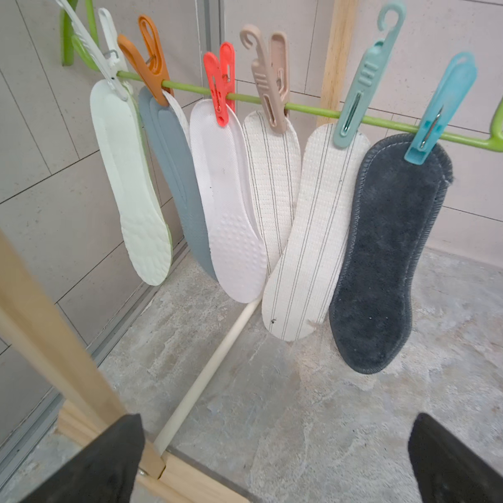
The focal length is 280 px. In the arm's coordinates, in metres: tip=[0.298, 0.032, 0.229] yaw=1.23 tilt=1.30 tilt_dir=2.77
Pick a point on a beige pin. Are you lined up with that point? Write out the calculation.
Beige pin: at (271, 77)
Going straight down, the gripper lands: below the picture
Error right in the picture ≈ -0.008 m
Error up in the picture ≈ 0.163 m
Picture right, in the arm's axes = (cos(yaw), sin(yaw)) = (cos(1.23), sin(1.23)) = (0.334, 0.942)
Picture up, in the arm's axes = (-sin(yaw), cos(yaw)) = (-0.942, 0.334)
Move = error right * picture right + error up * picture up = -0.008 * (0.334, 0.942) + 0.163 * (-0.942, 0.334) = (-0.156, 0.047) m
Goal = tip + move = (0.298, 0.032) + (-0.156, 0.047) = (0.142, 0.079) m
Distance to move = sqrt((-0.156)^2 + 0.047^2) = 0.163 m
Lined up (within 0.02 m)? 0.163 >= 0.02, so no
